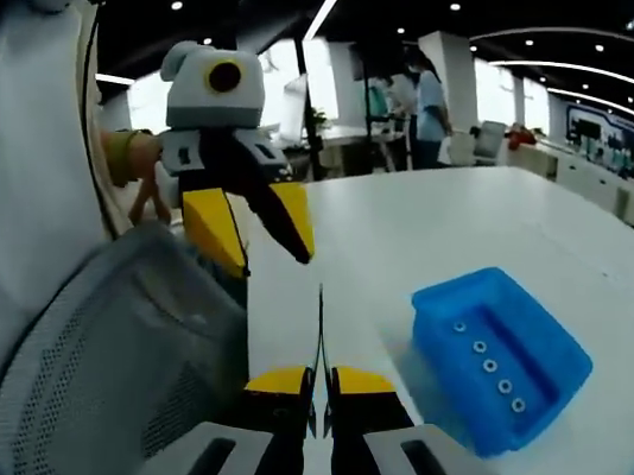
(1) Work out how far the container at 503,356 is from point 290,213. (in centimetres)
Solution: 24.2
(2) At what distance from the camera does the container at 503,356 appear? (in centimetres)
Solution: 17.6
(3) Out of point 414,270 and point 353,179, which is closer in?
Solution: point 414,270
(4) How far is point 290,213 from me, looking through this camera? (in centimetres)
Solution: 14.5
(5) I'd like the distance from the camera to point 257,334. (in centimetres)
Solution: 25.5
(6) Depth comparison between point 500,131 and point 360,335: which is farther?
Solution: point 500,131
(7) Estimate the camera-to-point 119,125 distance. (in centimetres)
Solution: 320.2
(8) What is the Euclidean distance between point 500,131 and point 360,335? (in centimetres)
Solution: 221.8
